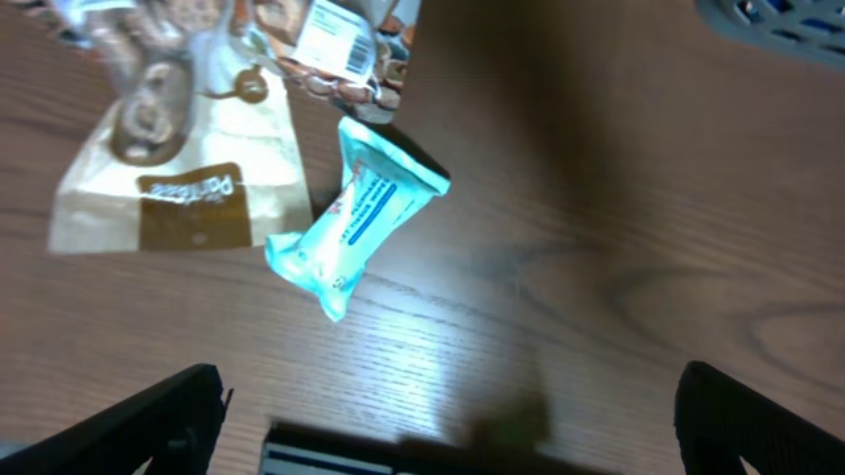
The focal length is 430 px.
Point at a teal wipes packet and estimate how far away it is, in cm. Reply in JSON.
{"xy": [318, 259], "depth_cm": 28.4}
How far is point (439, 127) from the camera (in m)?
0.315
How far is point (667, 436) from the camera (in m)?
0.355
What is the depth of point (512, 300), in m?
0.336
